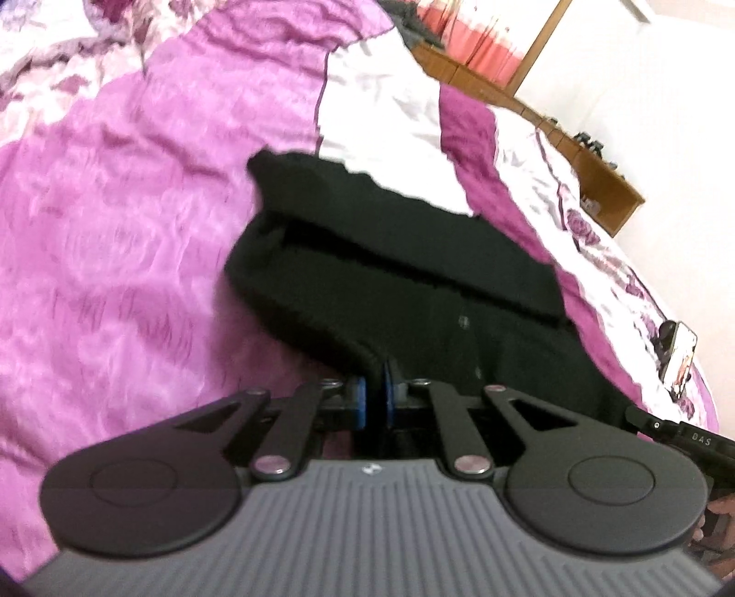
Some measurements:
**Question:** For this image, determine the depth of the surface at [553, 95]. Roughly is fine. Don't use digits.
**Answer:** two hundred thirty-seven centimetres

**Question:** Range to the surface at [447, 72]? Roughly is fine. Don't use digits.
**Answer:** two hundred two centimetres

**Question:** Please tell me the depth of the surface at [345, 103] as seen from the camera. Roughly is fine. Don't use digits.
**Answer:** sixty-nine centimetres

**Question:** How far is the surface at [514, 65] from me, looking through this camera? Roughly is fine. Don't use digits.
**Answer:** two hundred twenty-two centimetres

**Question:** Identify whichever of the surface at [156, 406] and the surface at [255, 245] lies farther from the camera.
**Answer:** the surface at [255, 245]

**Question:** Guess how far the surface at [222, 368] is from the lens. Roughly is fine. Don't use digits.
**Answer:** nineteen centimetres

**Question:** how far is the surface at [553, 95] from the surface at [447, 72] in real life
Roughly is fine. Don't use digits.
**Answer:** one hundred thirteen centimetres

